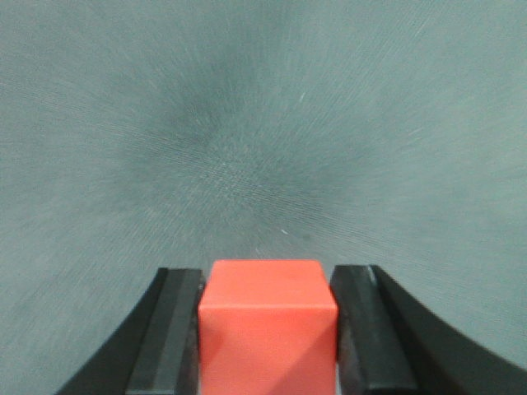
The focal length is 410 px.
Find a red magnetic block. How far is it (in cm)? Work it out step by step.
Location: (269, 312)
Opposite edges: (199, 327), (336, 327)
Size in the image = 336 − 199 = 137 px
Real size ≈ 3.3 cm
Depth = focal length × real size ÷ size in the image = 410 × 3.3 ÷ 137 = 9.9 cm
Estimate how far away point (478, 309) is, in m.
0.247
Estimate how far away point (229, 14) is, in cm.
27.3
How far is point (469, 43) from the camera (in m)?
0.278
